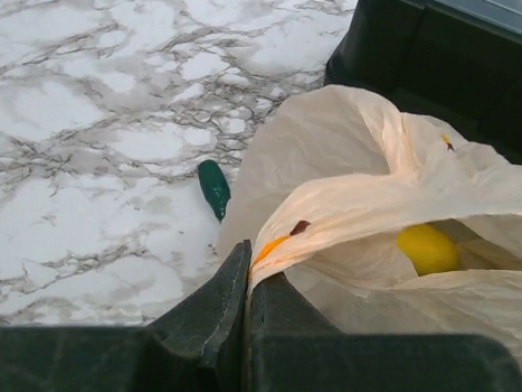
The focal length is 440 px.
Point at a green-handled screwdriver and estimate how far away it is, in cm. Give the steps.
Location: (215, 186)
Endpoints: (203, 195), (227, 183)
Span in pixels = √((227 − 203)² + (195 − 183)²) = 27 px
Actual span ≈ 2.7 cm
Depth = focal length × actual span ÷ span in pixels = 440 × 2.7 ÷ 27 = 44.0 cm
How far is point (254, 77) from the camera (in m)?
0.532
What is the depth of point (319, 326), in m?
0.081
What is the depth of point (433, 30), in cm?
31.3
